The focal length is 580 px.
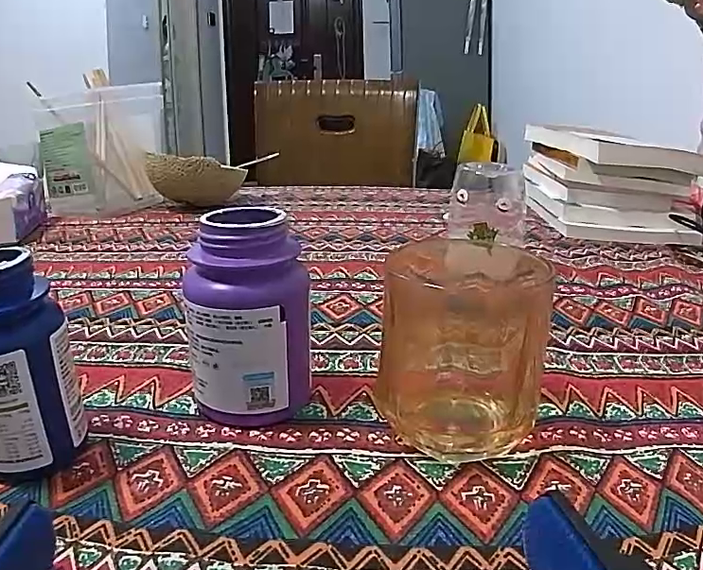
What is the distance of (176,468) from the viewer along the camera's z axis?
24.6 centimetres

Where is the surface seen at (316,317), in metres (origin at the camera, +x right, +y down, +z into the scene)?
(-0.025, 0.023, 0.413)

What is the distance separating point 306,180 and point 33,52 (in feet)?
7.284

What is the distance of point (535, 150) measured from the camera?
83.7 cm

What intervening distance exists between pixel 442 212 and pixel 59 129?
51.9 cm

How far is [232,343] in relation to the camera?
0.261m

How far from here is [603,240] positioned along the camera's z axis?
0.620m

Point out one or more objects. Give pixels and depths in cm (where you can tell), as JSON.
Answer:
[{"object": "amber glass cup", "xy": [463, 347]}, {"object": "blue bottle", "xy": [11, 369], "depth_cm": 20.8}, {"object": "small clear glass", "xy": [484, 204]}, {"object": "patterned tablecloth", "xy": [389, 519], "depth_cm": 21.8}, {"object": "purple bottle", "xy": [250, 318], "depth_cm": 25.8}]

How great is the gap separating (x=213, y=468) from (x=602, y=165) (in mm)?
566

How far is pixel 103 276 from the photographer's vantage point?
0.499 m

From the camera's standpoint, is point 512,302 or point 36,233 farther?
point 36,233

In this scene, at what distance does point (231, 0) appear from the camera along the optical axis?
4.574m

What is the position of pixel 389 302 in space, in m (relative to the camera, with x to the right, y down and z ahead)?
(0.016, 0.007, 0.246)

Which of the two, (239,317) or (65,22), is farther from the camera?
(65,22)

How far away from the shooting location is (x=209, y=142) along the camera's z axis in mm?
4471

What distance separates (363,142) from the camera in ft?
4.373

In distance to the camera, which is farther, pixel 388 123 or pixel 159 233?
pixel 388 123

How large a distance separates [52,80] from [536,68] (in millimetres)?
2356
